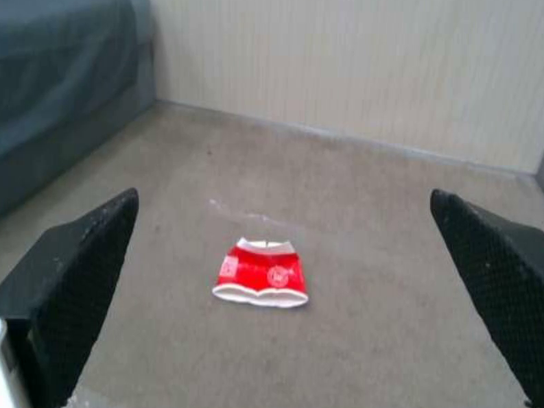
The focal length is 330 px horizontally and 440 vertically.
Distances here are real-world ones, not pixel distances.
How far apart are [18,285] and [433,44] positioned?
1059 millimetres

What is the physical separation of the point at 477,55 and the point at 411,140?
24.2cm

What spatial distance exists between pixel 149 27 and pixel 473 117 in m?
1.031

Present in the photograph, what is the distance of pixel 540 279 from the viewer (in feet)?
0.264

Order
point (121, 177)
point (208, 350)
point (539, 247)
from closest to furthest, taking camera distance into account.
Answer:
1. point (539, 247)
2. point (208, 350)
3. point (121, 177)

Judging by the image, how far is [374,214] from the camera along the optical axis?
81.5 cm

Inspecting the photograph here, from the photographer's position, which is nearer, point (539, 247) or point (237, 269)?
point (539, 247)

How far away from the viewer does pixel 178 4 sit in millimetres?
1086

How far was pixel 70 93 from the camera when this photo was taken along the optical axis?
0.778 metres

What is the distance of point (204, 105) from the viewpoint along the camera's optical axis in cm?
121.3

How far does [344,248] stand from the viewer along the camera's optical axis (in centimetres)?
71.7

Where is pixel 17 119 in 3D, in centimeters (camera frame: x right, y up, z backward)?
(-52.2, 13.0, -65.5)

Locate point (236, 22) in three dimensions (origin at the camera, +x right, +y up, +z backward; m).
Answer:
(-0.115, 0.436, -1.059)

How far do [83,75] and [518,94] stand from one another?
115.3 cm

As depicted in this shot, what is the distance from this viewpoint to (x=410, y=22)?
93.0 centimetres

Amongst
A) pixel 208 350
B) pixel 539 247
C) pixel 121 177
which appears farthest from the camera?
pixel 121 177

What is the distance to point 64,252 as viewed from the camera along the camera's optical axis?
0.085 m

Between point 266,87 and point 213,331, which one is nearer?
point 213,331

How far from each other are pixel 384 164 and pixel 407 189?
11.0 cm

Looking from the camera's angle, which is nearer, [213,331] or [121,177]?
[213,331]

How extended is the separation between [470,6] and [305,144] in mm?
509

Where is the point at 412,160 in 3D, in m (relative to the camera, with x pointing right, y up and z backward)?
(0.427, 0.099, -1.036)

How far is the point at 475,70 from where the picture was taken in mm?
936
